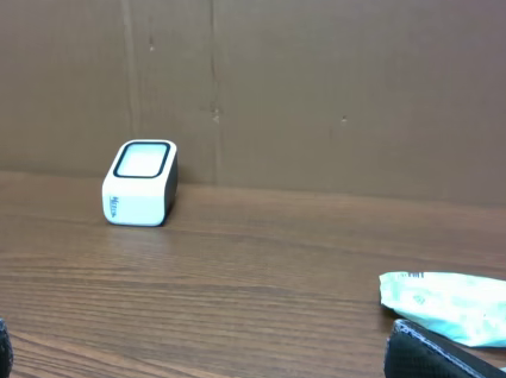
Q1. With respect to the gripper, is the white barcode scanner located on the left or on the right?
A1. Left.

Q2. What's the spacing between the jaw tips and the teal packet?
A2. 33.7cm.

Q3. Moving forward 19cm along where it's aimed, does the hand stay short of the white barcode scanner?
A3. Yep.

